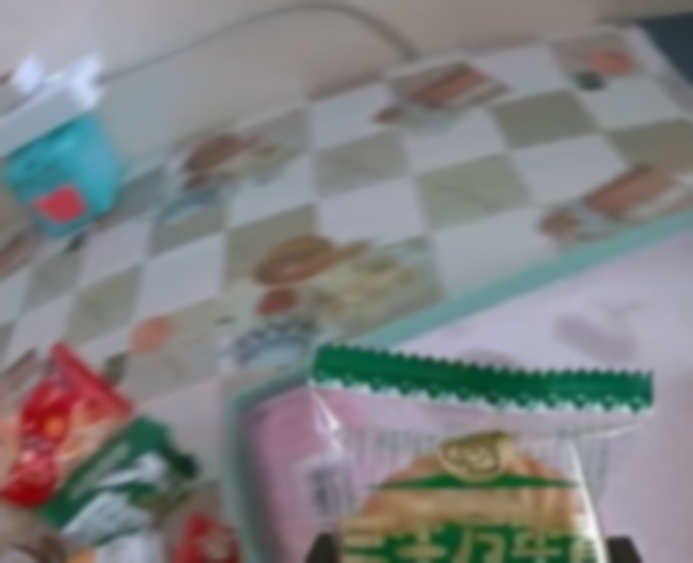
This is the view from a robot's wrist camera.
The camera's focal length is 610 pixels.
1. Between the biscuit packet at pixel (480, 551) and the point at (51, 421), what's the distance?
25.8 centimeters
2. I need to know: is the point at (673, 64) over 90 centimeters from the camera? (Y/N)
N
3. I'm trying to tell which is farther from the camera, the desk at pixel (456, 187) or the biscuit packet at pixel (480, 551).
the desk
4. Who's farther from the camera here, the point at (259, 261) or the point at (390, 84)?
the point at (390, 84)
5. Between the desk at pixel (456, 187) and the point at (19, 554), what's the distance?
34.2 centimeters
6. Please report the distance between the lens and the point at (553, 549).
8.9 centimeters
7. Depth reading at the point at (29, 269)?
49.1 centimeters
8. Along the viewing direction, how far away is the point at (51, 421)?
27.9 centimeters
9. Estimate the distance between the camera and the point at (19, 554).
27.5 centimeters
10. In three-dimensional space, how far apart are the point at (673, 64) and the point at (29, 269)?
56.7 centimeters
